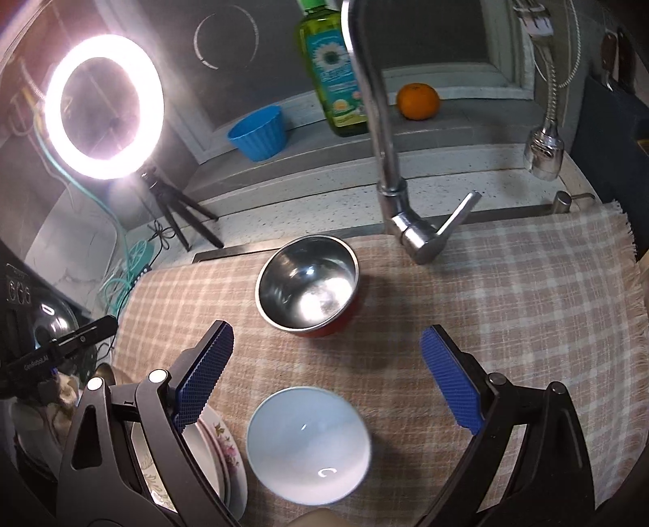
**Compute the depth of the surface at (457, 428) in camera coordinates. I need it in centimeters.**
Roughly 16.4 centimeters from the viewpoint.

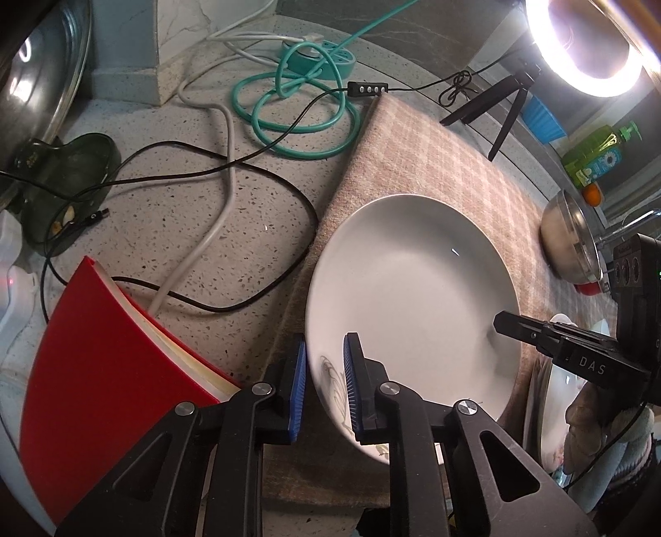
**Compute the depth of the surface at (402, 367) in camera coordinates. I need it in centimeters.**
Roughly 15.2 centimeters from the viewpoint.

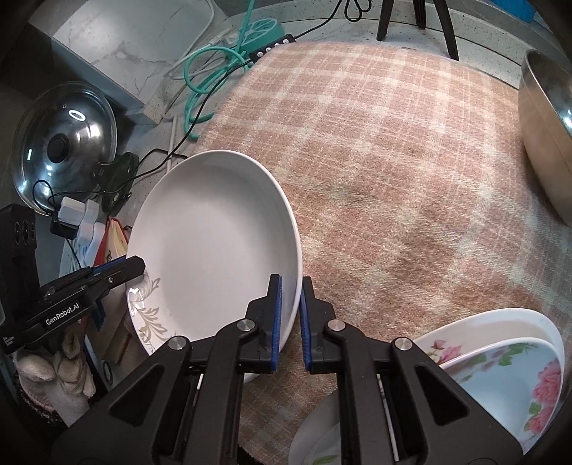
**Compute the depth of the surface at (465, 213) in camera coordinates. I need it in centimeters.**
Roughly 10.2 centimeters from the viewpoint.

